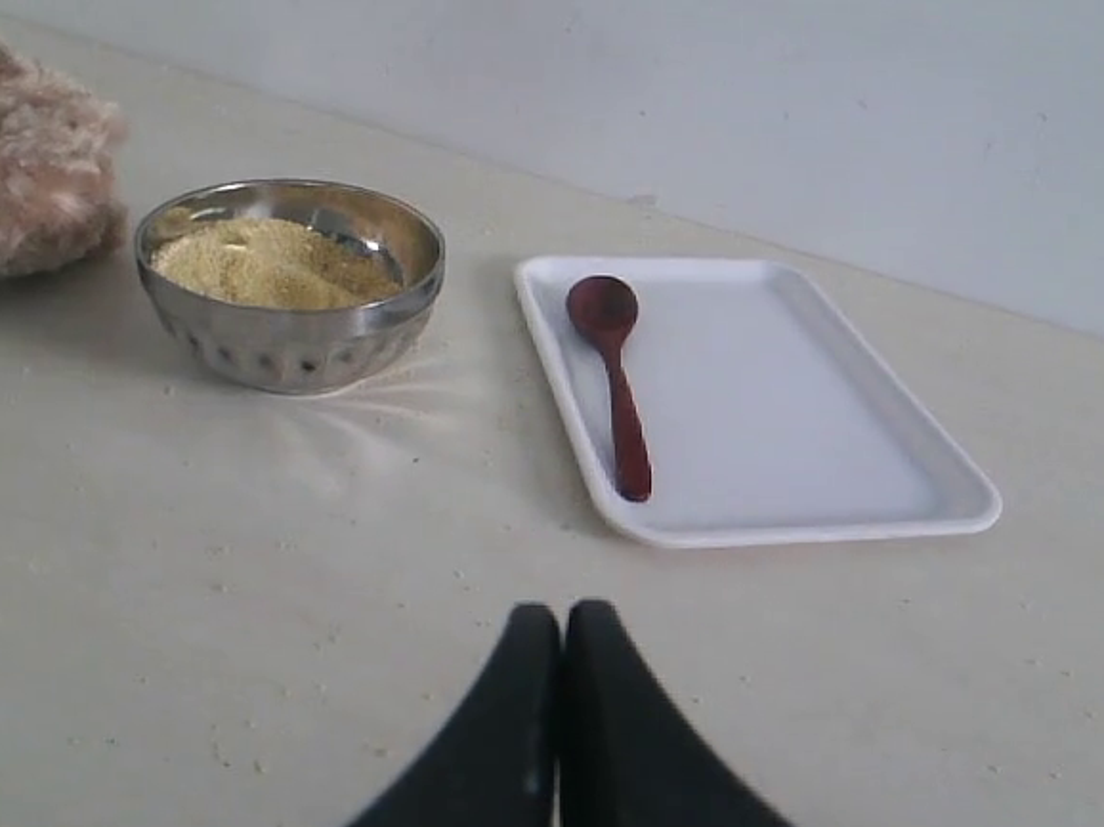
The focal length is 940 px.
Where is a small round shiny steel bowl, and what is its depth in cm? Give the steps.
Position in the image: (283, 352)
Edge pixels: (144, 287), (440, 287)
Size in pixels = 440 − 144 = 296 px
True size ≈ 12.5 cm
Depth = focal length × true size / size in pixels = 940 × 12.5 / 296 = 39.7 cm
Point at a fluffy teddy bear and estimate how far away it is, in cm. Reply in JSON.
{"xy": [42, 209], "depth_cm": 44.8}
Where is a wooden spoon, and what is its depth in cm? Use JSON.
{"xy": [602, 306], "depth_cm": 53.5}
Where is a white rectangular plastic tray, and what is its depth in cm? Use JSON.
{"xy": [785, 438], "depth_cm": 47.5}
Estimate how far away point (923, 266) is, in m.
0.635
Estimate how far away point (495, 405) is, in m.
0.465
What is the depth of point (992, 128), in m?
0.575
